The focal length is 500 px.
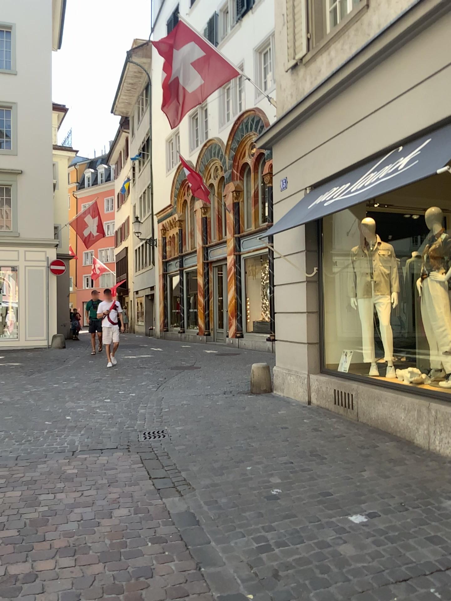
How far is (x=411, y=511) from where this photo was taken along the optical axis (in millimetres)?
3139

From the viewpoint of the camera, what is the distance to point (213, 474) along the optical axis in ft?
13.0

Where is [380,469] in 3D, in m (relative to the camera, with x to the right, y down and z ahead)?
(1.20, 1.34, 3.91)

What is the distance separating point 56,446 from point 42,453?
0.68ft

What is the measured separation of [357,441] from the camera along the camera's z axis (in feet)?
15.4

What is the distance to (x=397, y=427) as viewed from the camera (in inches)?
189

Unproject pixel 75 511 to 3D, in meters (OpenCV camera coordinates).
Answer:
(-0.98, 1.39, 3.25)

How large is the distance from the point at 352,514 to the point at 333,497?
10.9 inches

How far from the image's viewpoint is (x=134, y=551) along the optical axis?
9.02 feet

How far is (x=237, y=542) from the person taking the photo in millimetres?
2869

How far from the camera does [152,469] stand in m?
4.09

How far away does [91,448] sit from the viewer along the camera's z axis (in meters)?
4.64

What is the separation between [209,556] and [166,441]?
2202 millimetres

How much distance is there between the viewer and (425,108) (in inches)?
178

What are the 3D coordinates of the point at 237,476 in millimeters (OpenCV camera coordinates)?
(84, 1387, 3900)
